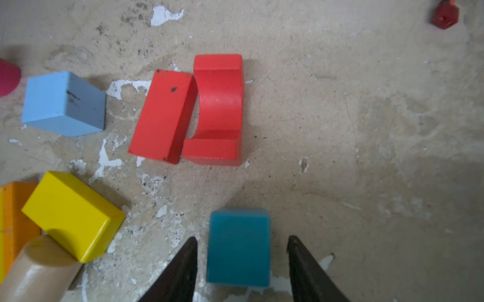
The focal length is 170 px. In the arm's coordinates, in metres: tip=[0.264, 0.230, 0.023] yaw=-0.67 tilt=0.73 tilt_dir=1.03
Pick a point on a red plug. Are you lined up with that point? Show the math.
Red plug: pixel (439, 20)
Going straight down, the gripper lands at: (239, 247)
Gap right in the picture ~ 0.144 m
Gap up in the picture ~ 0.140 m
Picture right, in the arm's axes = (cos(yaw), sin(yaw)) = (cos(-0.67), sin(-0.67)) = (0.784, -0.621)
Picture up, in the arm's axes = (-sin(yaw), cos(yaw)) = (0.621, 0.784)
Move = gap right * picture right + gap up * picture up = 0.144 * (0.784, -0.621) + 0.140 * (0.621, 0.784) = (0.200, 0.020) m
Target = tip + move = (0.264, 0.230) + (0.200, 0.020) = (0.464, 0.250) m
Distance to move = sqrt(0.200**2 + 0.020**2) = 0.201 m
Lined up (within 0.02 m)? 0.201 >= 0.02, so no
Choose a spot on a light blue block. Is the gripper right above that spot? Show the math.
Light blue block: pixel (64, 106)
Going straight down, the gripper lands at: (239, 247)
Gap right in the picture ~ -0.108 m
Gap up in the picture ~ 0.077 m
Picture right, in the arm's axes = (cos(yaw), sin(yaw)) = (cos(-0.67), sin(-0.67)) = (0.784, -0.621)
Picture up, in the arm's axes = (-sin(yaw), cos(yaw)) = (0.621, 0.784)
Move = gap right * picture right + gap up * picture up = -0.108 * (0.784, -0.621) + 0.077 * (0.621, 0.784) = (-0.037, 0.127) m
Target = tip + move = (0.264, 0.230) + (-0.037, 0.127) = (0.227, 0.357) m
Distance to move = sqrt((-0.037)**2 + 0.127**2) = 0.132 m
Lined up (within 0.02 m)? 0.132 >= 0.02, so no
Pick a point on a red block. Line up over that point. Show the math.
Red block: pixel (162, 127)
Going straight down, the gripper lands at: (239, 247)
Gap right in the picture ~ -0.051 m
Gap up in the picture ~ 0.067 m
Picture right, in the arm's axes = (cos(yaw), sin(yaw)) = (cos(-0.67), sin(-0.67)) = (0.784, -0.621)
Picture up, in the arm's axes = (-sin(yaw), cos(yaw)) = (0.621, 0.784)
Move = gap right * picture right + gap up * picture up = -0.051 * (0.784, -0.621) + 0.067 * (0.621, 0.784) = (0.002, 0.084) m
Target = tip + move = (0.264, 0.230) + (0.002, 0.084) = (0.266, 0.314) m
Distance to move = sqrt(0.002**2 + 0.084**2) = 0.084 m
Lined up before the move (within 0.02 m)? 0.084 >= 0.02, so no
